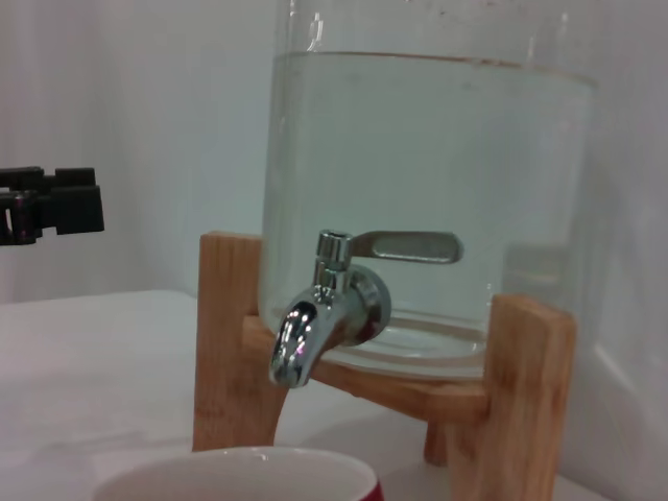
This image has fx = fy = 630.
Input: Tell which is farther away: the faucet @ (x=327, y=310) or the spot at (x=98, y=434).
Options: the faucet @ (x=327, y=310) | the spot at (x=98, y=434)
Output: the spot at (x=98, y=434)
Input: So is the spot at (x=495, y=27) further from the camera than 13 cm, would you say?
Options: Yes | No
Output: Yes
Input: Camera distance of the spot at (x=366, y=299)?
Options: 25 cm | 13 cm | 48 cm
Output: 25 cm
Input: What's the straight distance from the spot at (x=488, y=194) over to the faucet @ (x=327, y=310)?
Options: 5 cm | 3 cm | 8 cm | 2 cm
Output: 8 cm
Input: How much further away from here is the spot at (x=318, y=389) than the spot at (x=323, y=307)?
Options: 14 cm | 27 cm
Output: 27 cm
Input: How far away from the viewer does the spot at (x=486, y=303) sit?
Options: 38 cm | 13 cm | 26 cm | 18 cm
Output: 26 cm
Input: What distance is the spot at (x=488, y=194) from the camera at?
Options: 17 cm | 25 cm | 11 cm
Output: 25 cm
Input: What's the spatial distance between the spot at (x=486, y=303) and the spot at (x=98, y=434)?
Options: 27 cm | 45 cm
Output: 27 cm
